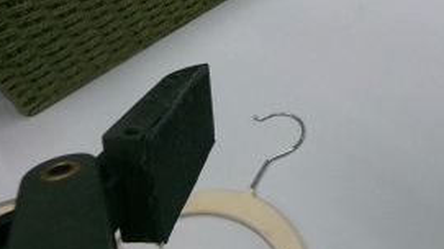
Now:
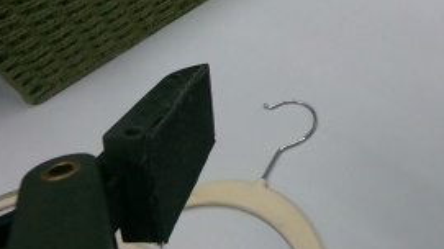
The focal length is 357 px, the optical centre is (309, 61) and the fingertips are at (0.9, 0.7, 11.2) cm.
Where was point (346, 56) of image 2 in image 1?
[335, 69]
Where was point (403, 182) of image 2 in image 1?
[390, 189]
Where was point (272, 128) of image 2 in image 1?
[261, 139]
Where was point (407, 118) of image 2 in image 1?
[395, 128]
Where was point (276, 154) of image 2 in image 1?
[264, 164]
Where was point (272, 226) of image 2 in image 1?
[259, 234]
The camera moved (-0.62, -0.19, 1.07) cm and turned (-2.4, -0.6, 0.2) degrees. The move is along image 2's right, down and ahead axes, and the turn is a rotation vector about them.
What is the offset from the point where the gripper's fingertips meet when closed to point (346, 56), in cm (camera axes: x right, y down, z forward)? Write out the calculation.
In image 1: (335, 69)
Lens distortion: small
Without the rotation = (335, 69) rotated by (2.4, 0.6, -0.2) degrees = (339, 54)
Parallax in x = 339 - 346 = -7 px, too small to triangulate
Depth by eye ≈ 34.1 cm
Right of the camera = (x - centre x) · depth / focal length = (346 - 309) · 34.1 / 357 = 3.5 cm
Down from the camera = (y - centre y) · depth / focal length = (56 - 61) · 34.1 / 357 = -0.5 cm
From the fingertips = (right, down, depth) - fingertips = (3.5, -0.5, 34.1) - (0.9, 0.7, 11.2) = (2.6, -1.2, 22.9) cm
Between the fingers? no
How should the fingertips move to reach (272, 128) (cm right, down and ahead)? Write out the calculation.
In image 1: (261, 139)
Lens distortion: small
Without the rotation = (261, 139) rotated by (2.4, 0.6, -0.2) degrees = (265, 124)
Parallax in x = 265 - 272 = -7 px, too small to triangulate
Depth by eye ≈ 28.9 cm
Right of the camera = (x - centre x) · depth / focal length = (272 - 309) · 28.9 / 357 = -3.0 cm
Down from the camera = (y - centre y) · depth / focal length = (128 - 61) · 28.9 / 357 = 5.4 cm
From the fingertips = (right, down, depth) - fingertips = (-3.0, 5.4, 28.9) - (0.9, 0.7, 11.2) = (-3.9, 4.7, 17.7) cm
Between the fingers? no
